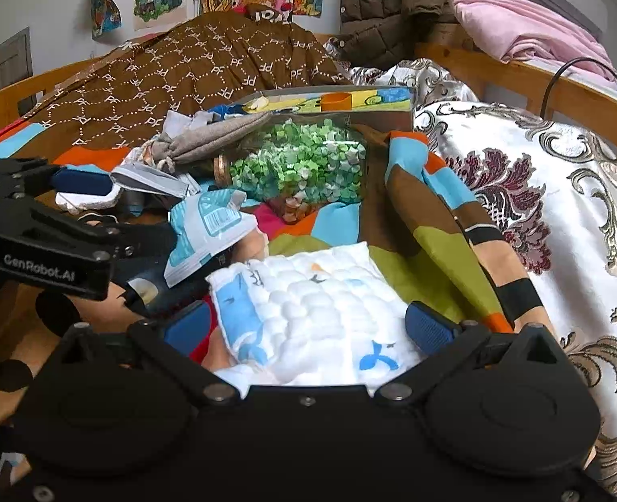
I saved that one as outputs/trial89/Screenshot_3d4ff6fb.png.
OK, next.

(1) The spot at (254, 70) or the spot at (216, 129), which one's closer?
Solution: the spot at (216, 129)
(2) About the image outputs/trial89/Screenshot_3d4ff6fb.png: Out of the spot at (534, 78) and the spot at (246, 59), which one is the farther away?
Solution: the spot at (246, 59)
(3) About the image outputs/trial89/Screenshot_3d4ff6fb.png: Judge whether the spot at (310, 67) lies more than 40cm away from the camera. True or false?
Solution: true
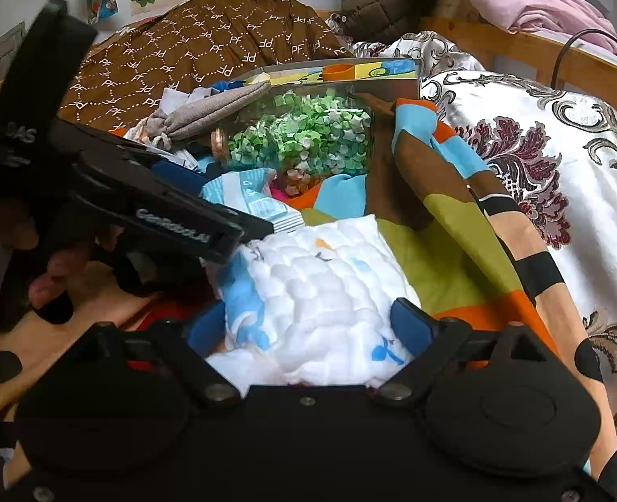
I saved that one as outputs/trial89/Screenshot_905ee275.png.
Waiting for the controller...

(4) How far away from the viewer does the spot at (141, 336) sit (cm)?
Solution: 7.5cm
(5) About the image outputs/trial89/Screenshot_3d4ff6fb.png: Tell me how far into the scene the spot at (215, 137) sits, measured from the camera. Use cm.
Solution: 23.5cm
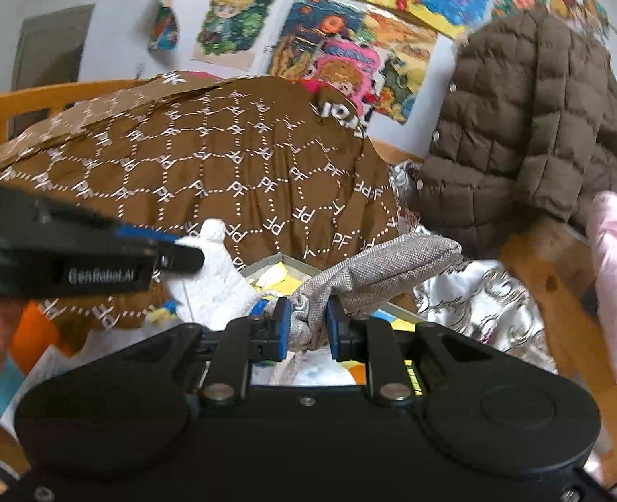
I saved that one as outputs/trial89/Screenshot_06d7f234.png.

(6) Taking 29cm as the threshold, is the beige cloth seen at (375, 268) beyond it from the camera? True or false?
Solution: false
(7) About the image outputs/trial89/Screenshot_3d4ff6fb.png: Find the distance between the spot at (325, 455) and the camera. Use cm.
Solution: 4.2cm
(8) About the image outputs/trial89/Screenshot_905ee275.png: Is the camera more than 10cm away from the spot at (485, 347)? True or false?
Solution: false
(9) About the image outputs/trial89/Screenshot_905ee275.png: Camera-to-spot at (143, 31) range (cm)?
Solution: 58.1cm
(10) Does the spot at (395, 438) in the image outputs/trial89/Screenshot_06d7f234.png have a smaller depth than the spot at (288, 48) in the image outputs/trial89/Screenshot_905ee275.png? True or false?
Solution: true
